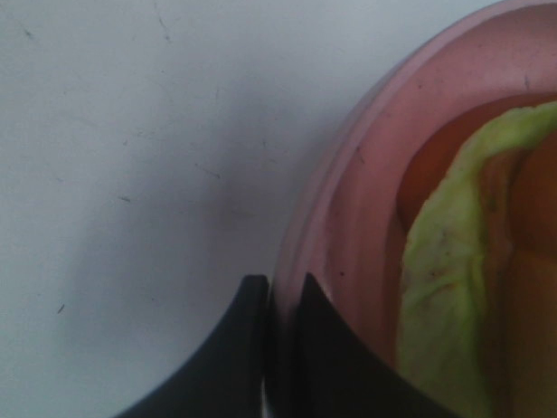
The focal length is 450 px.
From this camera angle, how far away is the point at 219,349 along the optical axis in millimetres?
81

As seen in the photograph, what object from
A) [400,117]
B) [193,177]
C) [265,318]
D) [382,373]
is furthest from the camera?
[193,177]

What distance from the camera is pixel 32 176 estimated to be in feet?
0.637

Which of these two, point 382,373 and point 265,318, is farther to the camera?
point 265,318

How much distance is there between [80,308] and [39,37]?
0.120m

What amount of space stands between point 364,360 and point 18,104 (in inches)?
7.24

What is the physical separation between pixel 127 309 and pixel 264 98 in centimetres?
12.3

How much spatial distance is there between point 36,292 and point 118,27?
0.124 m

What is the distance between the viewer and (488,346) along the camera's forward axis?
13.4 cm

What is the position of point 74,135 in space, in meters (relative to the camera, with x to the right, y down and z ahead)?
(-0.091, -0.033, 0.200)

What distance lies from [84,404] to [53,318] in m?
0.041

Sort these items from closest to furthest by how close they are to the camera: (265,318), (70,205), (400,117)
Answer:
(265,318)
(400,117)
(70,205)

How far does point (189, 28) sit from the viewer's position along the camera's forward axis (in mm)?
220

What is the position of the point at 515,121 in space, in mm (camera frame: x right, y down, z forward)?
(72, -26, 137)

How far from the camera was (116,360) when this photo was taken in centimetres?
20.7

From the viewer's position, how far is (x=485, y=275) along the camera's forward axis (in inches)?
5.31

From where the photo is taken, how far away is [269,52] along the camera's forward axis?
0.772ft

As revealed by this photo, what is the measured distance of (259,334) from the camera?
90 millimetres

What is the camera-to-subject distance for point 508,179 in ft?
0.444

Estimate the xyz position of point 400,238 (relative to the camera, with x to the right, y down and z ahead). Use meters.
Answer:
(0.038, 0.009, 0.143)

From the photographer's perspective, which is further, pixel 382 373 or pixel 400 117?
pixel 400 117

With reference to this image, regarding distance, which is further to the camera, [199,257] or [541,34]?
[199,257]

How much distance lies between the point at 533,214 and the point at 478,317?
33 millimetres
